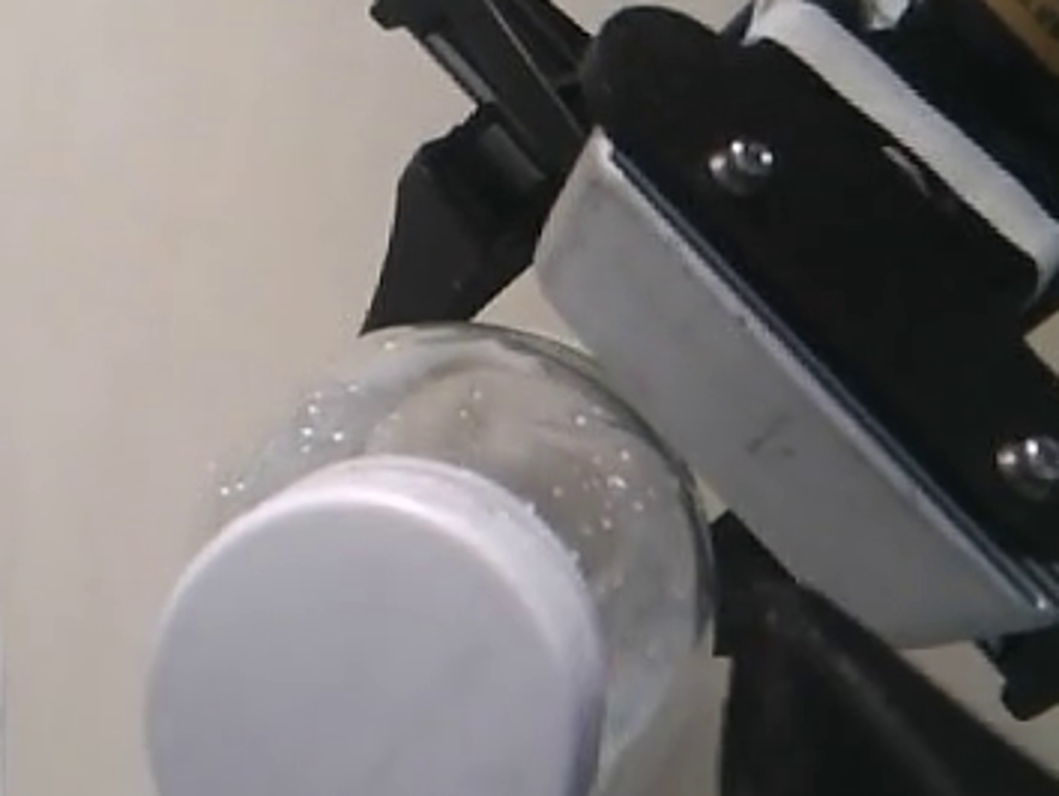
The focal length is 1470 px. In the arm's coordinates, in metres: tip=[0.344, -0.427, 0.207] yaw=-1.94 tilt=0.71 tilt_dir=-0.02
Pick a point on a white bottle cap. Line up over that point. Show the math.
White bottle cap: at (369, 710)
Where the gripper would land: (414, 693)
Gap right in the image ≈ -0.005 m
Gap up in the image ≈ -0.002 m
Image right, in the arm's axes = (cos(yaw), sin(yaw)) = (cos(-1.94), sin(-1.94)) = (-0.361, -0.933)
Image up, in the arm's axes = (-sin(yaw), cos(yaw)) = (0.933, -0.361)
Move = gap right * image right + gap up * image up = -0.005 * (-0.361, -0.933) + (-0.002) * (0.933, -0.361) = (0.000, 0.005) m
Goal = tip + move = (0.344, -0.427) + (0.000, 0.005) = (0.344, -0.422) m
Distance to move = sqrt(0.000^2 + 0.005^2) = 0.005 m
Lined up to begin with (within 0.02 m)? 0.005 < 0.02, so yes
